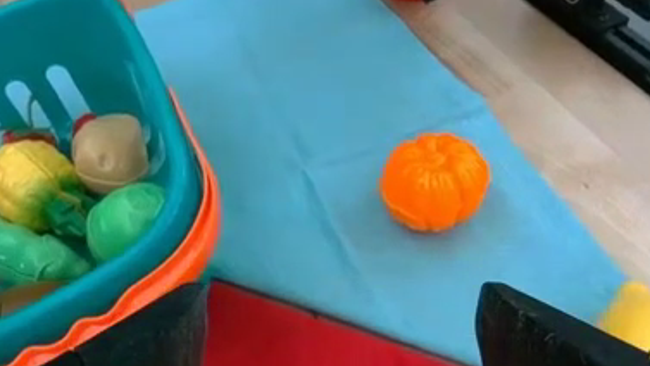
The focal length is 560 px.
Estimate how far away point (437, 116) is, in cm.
33.9
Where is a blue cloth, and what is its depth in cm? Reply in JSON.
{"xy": [302, 73], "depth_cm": 38.4}
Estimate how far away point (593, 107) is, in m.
0.329
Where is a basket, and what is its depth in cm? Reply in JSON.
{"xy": [38, 63], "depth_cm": 34.5}
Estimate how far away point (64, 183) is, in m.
0.311
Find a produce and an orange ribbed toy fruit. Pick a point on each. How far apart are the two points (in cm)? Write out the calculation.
Produce: pixel (35, 194), depth: about 30.2 cm
Orange ribbed toy fruit: pixel (437, 166), depth: about 26.8 cm
Offset across the image: about 20.9 cm
Depth offset = 30.2 - 26.8 = 3.4 cm
Total distance = sqrt(offset across the image^2 + depth offset^2) = sqrt(20.9^2 + 3.4^2) = 21.2 cm
